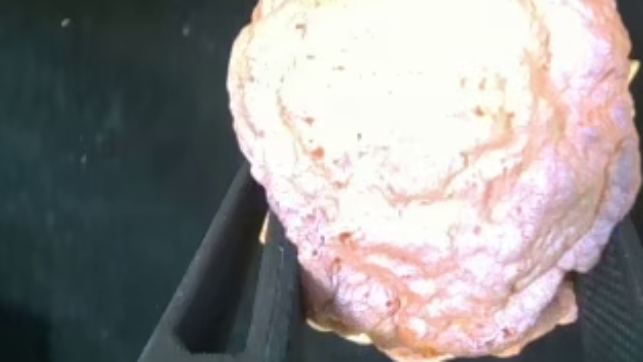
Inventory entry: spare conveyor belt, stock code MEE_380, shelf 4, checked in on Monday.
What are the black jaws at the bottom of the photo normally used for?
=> Gripping and holding objects
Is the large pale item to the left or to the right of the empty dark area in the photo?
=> Right
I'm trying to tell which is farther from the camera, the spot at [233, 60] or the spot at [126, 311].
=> spot at [126, 311]
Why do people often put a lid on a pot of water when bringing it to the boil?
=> A lid traps the heat so the water boils faster.
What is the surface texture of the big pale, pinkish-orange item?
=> Rough, bumpy and wrinkled
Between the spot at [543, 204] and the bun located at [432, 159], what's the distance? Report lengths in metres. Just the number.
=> 0.017
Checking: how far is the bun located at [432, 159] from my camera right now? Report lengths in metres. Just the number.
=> 0.084
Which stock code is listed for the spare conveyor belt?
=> The stock code for the spare conveyor belt is MEE_380.
